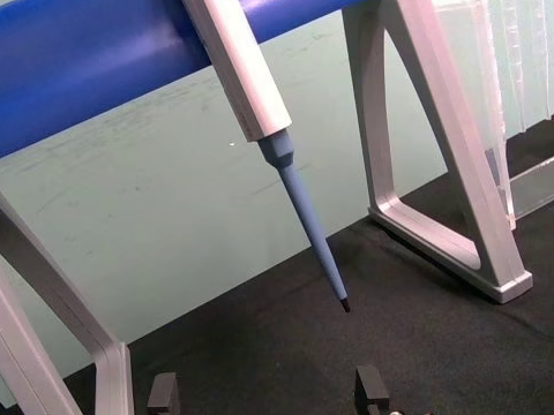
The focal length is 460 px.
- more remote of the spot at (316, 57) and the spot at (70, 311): The spot at (316, 57)
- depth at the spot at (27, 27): 22.6 centimetres
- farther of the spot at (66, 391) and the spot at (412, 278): The spot at (412, 278)
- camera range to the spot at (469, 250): 34.3 centimetres
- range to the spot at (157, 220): 70.3 centimetres
